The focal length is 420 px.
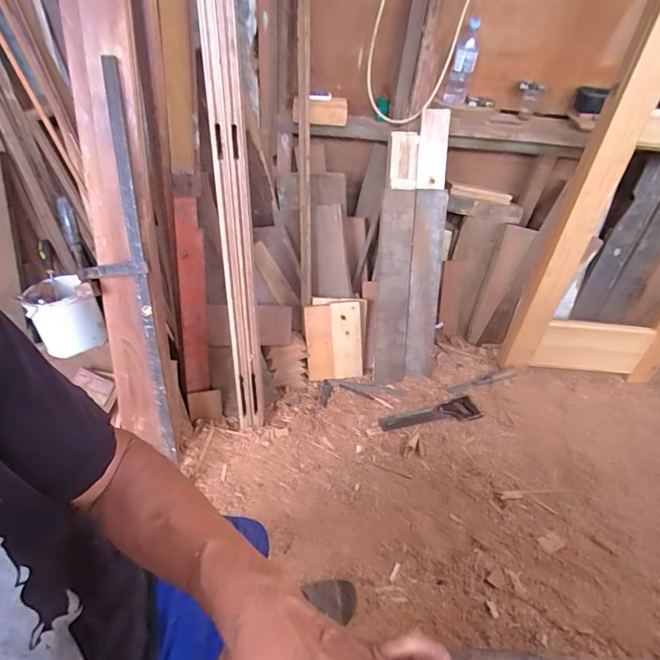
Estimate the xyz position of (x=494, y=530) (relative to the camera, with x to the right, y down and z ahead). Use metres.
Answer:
(0.468, 0.570, 1.191)

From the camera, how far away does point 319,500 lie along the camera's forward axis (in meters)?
1.222

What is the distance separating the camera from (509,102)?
54.19 inches

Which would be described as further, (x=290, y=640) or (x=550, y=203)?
(x=550, y=203)

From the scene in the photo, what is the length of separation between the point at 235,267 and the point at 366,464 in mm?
707

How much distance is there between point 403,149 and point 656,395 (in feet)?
4.183

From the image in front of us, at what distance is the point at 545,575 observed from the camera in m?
1.126

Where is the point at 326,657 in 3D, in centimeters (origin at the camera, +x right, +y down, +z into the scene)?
(-0.2, 19.9, 25.4)

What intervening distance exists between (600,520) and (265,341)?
117.4 cm

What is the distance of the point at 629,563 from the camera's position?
1.162 metres

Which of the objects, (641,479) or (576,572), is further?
(641,479)

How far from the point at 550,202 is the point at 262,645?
1.747m

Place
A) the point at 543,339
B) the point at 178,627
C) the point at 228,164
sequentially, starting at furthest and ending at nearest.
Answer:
the point at 543,339, the point at 228,164, the point at 178,627

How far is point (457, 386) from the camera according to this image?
1.506m

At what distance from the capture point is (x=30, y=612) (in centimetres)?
30.5

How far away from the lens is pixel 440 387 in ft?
4.914

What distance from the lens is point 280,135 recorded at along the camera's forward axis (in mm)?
1475

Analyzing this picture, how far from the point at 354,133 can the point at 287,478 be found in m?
1.199

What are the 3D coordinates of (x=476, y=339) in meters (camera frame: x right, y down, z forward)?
(0.609, 0.040, 1.736)

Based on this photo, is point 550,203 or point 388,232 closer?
point 388,232

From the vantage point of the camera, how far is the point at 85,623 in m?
0.368

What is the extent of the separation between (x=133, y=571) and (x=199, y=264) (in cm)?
94.7

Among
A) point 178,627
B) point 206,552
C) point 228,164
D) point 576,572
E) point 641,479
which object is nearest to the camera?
point 206,552
